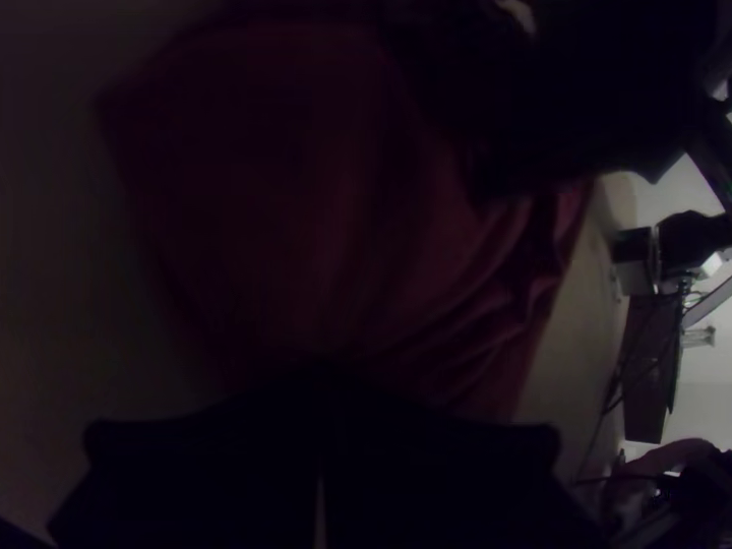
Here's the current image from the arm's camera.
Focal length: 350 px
<question>Does the t-shirt located at <264, 203> sit beyond the 0.04 metres mark from the camera?</question>
<answer>yep</answer>
<question>Does the spot at <369, 277> sit beyond the 0.05 metres mark from the camera?</question>
<answer>yep</answer>
<question>Does the spot at <230, 341> sit beyond the 0.21 metres mark from the camera?</question>
<answer>nope</answer>
<question>Does the spot at <595, 408> sit beyond the 0.23 metres mark from the camera?</question>
<answer>yep</answer>
<question>Does the spot at <372, 312> sit beyond the 0.3 metres mark from the camera?</question>
<answer>nope</answer>
<question>Does the spot at <70, 472> sit beyond the 0.04 metres mark from the camera?</question>
<answer>yep</answer>
